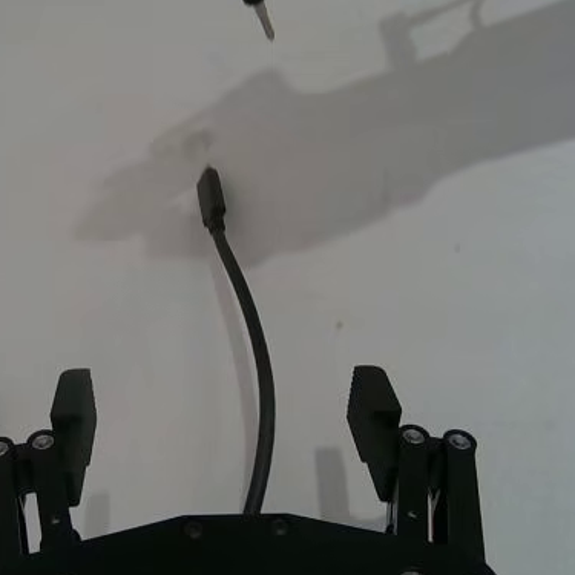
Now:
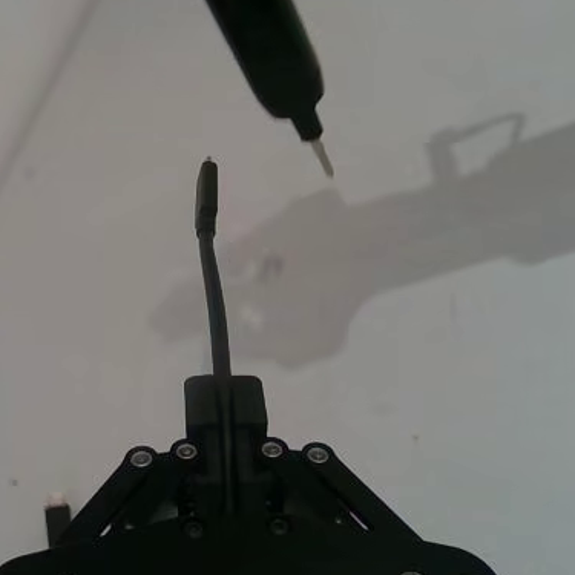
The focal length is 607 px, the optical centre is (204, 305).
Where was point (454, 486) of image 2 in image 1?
hidden
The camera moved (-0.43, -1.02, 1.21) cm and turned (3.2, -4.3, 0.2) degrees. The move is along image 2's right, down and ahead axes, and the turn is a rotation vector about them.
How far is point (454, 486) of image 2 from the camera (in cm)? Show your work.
In image 1: hidden, so can't triangulate
Depth by eye: about 19.4 cm
